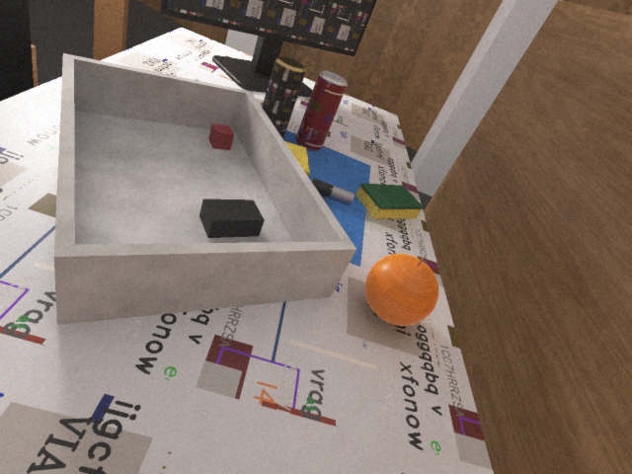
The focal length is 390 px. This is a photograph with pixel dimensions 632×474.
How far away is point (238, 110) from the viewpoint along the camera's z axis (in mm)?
647

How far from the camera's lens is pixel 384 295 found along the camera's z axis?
411 millimetres

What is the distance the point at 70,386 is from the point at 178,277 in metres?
0.106

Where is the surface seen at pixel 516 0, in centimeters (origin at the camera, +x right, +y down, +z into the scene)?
(94.3, -111.0, 184.1)

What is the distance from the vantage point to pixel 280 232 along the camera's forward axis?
1.650 feet

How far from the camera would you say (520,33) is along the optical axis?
191.7 centimetres

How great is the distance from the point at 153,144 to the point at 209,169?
0.282 feet

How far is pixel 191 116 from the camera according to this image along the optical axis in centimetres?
62.2

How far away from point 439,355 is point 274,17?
31.02 inches

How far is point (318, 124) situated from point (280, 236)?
0.287 meters

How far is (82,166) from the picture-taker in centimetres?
46.5

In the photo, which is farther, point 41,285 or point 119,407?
point 41,285

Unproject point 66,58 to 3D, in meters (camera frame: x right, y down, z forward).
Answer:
(-0.319, -0.228, 0.502)

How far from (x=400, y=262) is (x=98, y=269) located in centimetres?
28.4

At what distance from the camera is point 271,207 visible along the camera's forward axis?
1.765ft

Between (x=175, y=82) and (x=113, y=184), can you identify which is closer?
(x=113, y=184)

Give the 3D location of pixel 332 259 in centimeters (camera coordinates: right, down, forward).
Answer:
(1.7, 2.3, 39.9)

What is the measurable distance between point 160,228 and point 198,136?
0.240m

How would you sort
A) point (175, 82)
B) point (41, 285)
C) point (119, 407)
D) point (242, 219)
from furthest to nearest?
1. point (175, 82)
2. point (242, 219)
3. point (41, 285)
4. point (119, 407)

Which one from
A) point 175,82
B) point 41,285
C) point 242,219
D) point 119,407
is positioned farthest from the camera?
point 175,82

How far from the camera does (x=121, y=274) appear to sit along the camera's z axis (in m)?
0.303

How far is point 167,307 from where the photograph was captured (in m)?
0.349
